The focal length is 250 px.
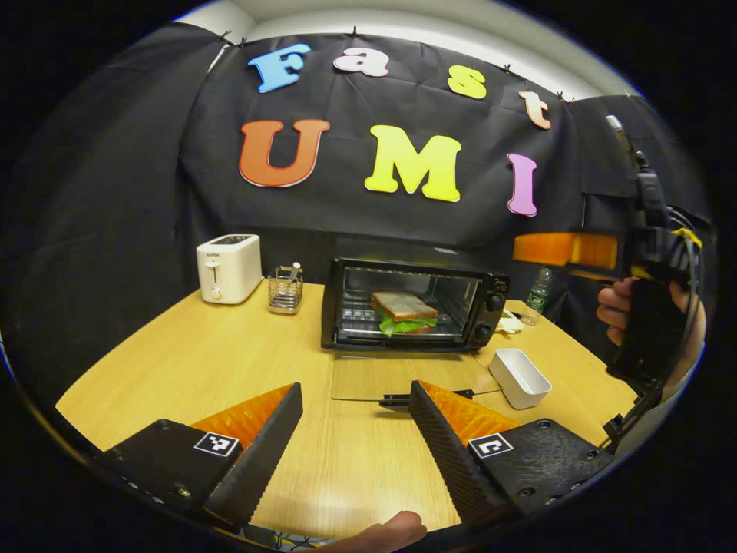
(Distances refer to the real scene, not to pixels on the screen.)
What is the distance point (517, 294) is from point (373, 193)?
0.753m

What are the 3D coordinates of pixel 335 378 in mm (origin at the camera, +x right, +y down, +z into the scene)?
(-50, 182, 353)

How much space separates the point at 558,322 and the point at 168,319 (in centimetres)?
151.1

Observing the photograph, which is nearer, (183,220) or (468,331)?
(468,331)

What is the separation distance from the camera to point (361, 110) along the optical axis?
673 mm

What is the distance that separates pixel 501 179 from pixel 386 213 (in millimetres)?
493

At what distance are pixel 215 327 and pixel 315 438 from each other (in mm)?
339

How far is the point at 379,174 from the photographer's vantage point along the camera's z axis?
29.48 inches

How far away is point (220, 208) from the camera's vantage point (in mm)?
702

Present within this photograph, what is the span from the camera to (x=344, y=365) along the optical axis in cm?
38.9

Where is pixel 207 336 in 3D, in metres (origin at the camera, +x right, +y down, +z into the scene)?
(-0.311, 0.132, 0.388)

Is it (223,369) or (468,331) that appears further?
(468,331)

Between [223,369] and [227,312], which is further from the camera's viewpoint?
[227,312]

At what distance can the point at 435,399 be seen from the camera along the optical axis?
11.8 centimetres

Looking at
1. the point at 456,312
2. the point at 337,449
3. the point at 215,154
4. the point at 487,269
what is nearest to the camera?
the point at 337,449

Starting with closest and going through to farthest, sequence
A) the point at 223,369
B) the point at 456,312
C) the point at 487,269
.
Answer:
the point at 223,369
the point at 487,269
the point at 456,312

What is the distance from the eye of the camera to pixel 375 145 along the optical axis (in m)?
0.718

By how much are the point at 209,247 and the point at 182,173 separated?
1.563 feet

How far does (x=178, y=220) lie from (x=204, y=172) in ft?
0.696

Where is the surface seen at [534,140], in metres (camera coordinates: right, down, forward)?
(0.717, -0.661, 0.707)

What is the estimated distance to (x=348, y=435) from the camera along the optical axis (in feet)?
0.792

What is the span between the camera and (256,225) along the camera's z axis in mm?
740

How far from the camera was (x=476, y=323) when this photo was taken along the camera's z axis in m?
0.419
